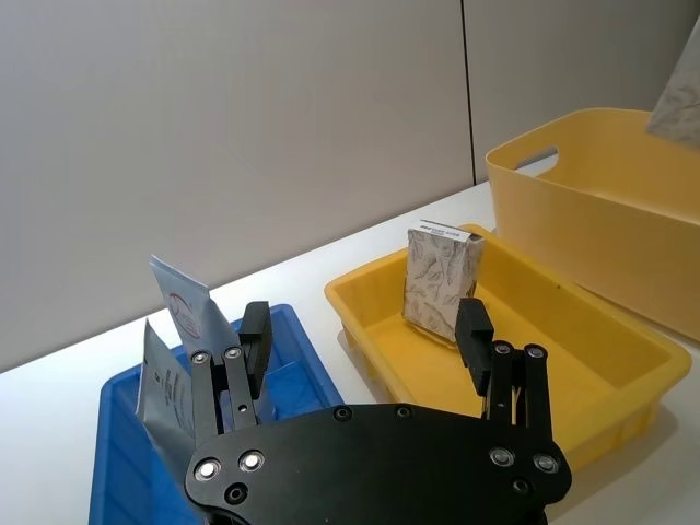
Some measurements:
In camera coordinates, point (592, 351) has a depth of 14.3 inches.
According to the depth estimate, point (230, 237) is 22.2 inches from the camera.
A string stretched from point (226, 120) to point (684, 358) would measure 19.1 inches.
